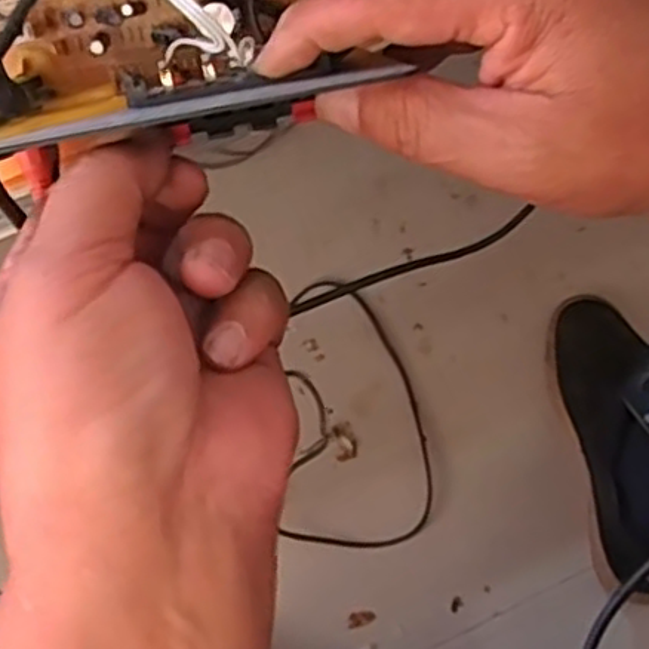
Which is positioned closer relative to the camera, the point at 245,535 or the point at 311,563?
the point at 245,535

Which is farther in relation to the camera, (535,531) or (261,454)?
(535,531)

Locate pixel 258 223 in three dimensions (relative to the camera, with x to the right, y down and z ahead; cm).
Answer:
(-6.1, -9.5, 79.6)

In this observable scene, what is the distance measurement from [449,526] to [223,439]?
634mm

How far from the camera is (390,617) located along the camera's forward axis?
800mm

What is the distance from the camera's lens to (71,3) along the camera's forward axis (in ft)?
0.965

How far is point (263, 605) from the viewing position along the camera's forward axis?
22.7 cm

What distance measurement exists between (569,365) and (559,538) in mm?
158

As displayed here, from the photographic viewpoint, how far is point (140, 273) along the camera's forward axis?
21.7 cm

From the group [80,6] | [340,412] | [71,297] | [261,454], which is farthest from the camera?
[340,412]

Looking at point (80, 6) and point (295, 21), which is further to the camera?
point (80, 6)

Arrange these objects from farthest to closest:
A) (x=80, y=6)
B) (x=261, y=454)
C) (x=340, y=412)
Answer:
(x=340, y=412) > (x=80, y=6) > (x=261, y=454)

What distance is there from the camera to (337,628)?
0.791m

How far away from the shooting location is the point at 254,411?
0.230 meters

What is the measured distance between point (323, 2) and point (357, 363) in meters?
0.632

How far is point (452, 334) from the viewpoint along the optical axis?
2.739ft

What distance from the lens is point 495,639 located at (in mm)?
793

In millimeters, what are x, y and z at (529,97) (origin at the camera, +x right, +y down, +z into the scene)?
(54, -59, 219)

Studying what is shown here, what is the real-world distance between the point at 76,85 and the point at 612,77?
19.0cm

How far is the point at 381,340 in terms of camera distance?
84.3 cm

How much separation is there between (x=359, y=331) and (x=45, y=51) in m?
0.574

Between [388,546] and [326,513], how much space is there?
0.064m

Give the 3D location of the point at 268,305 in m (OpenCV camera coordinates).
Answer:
(-0.016, -0.006, 0.249)
